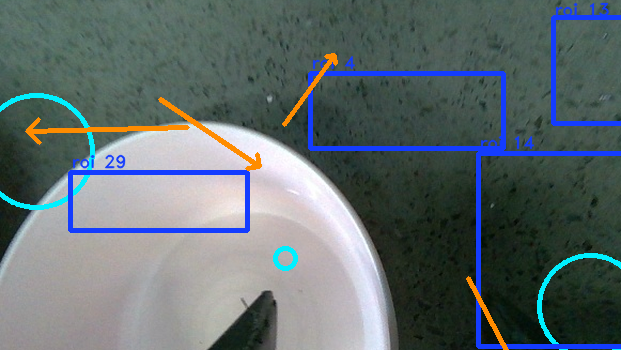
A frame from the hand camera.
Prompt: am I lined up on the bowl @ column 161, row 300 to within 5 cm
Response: No

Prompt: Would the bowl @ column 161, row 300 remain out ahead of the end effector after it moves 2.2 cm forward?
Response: Yes

